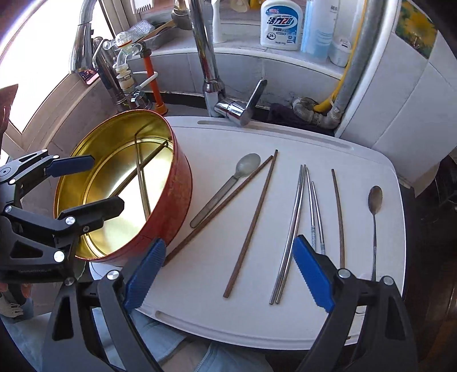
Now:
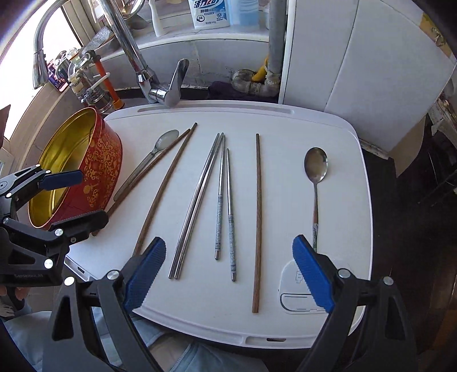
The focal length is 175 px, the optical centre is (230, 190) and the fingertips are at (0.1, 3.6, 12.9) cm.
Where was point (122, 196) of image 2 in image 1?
[203, 223]
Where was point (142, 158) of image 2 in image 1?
[222, 181]
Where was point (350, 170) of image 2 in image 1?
[394, 205]
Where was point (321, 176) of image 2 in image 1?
[378, 209]
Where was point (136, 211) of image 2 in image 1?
[224, 240]
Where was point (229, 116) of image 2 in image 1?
[301, 146]
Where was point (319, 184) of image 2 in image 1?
[376, 215]
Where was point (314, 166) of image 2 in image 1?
[375, 202]
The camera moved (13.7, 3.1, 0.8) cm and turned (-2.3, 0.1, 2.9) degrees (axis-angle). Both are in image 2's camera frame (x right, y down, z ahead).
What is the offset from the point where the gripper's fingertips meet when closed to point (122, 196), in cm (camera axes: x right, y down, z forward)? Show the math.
In image 1: (203, 223)
Lens distortion: too large to triangulate
Depth: about 24.4 cm
Right of the camera: about -17.4 cm
Down from the camera: about 1.0 cm
Offset = (right, down, depth) - fingertips = (-17.4, 1.0, 24.4) - (0.1, 3.6, 12.9) = (-17.5, -2.6, 11.5) cm
Between the fingers? no
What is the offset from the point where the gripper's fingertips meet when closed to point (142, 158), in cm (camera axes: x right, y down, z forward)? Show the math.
In image 1: (222, 181)
Lens distortion: too large to triangulate
Depth: about 27.3 cm
Right of the camera: about -15.3 cm
Down from the camera: about -5.6 cm
Offset = (right, down, depth) - fingertips = (-15.3, -5.6, 27.3) - (0.1, 3.6, 12.9) = (-15.4, -9.2, 14.4) cm
Between the fingers? no
